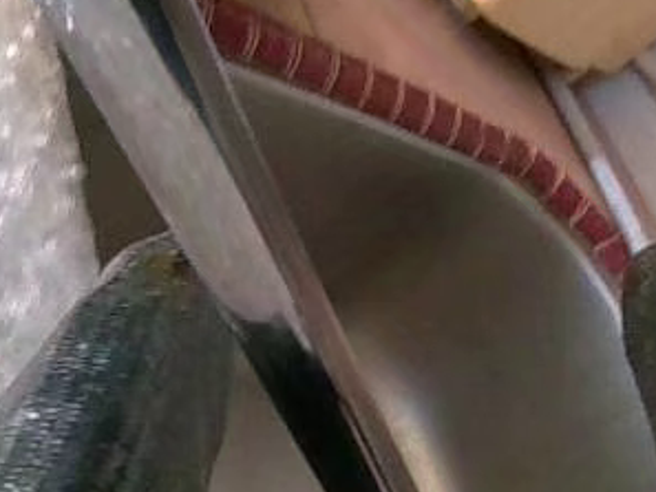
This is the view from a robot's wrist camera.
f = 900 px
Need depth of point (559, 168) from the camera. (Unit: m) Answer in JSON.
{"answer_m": 0.432}
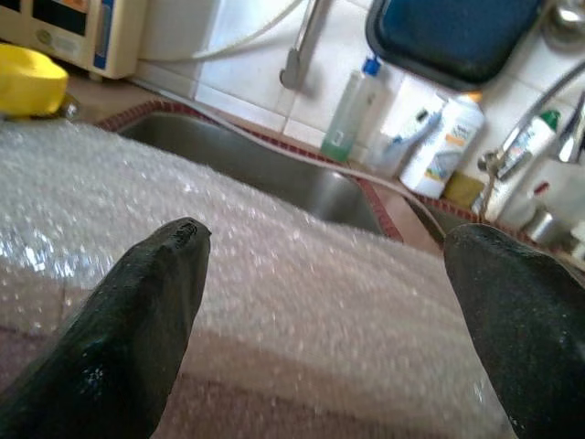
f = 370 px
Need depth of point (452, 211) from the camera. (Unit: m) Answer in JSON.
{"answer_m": 0.788}
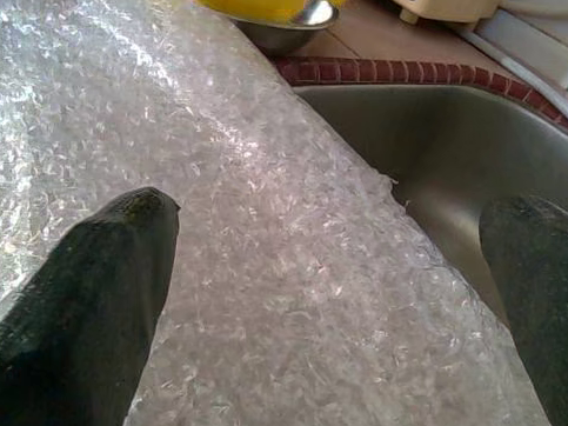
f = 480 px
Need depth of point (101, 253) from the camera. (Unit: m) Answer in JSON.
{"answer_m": 0.072}
